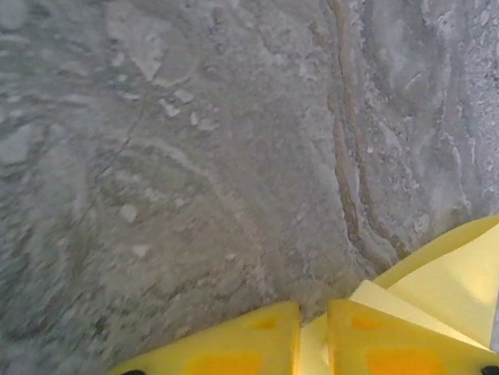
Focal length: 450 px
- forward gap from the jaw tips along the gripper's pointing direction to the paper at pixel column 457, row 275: 0.04 metres
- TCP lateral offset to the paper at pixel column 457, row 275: 0.04 metres to the right
